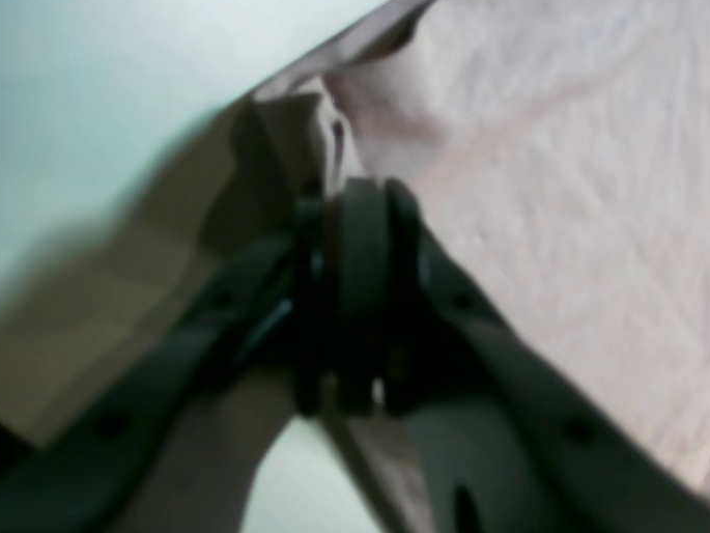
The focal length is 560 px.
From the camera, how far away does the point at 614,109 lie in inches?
8.48

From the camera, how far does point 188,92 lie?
0.370 feet

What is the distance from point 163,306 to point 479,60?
111 millimetres

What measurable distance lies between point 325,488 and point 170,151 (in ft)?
0.363

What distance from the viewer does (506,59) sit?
168 mm

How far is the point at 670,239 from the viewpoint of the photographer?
0.873 ft

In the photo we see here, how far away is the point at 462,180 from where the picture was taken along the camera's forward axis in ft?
0.567

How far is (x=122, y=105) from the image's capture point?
106 mm

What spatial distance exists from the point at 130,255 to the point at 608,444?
0.093 meters

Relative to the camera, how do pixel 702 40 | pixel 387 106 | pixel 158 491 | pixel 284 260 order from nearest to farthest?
1. pixel 158 491
2. pixel 284 260
3. pixel 387 106
4. pixel 702 40

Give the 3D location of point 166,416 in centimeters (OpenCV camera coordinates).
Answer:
(-2.2, 1.7, 6.5)

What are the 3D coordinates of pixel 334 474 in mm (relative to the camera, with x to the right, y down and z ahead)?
(-6, 62, 172)

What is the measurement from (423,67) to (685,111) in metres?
0.169

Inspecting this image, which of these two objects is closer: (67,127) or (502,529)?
(502,529)

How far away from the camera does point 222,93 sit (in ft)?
0.386

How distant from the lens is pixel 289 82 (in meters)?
0.126

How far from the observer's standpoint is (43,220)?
0.337ft

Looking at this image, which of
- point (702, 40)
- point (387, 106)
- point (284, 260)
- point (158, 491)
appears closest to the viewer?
point (158, 491)

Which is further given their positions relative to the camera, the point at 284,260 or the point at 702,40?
the point at 702,40

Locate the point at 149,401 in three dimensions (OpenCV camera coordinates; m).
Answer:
(-0.025, 0.016, 0.067)

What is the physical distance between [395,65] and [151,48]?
0.060 meters

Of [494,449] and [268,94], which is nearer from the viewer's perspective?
[494,449]
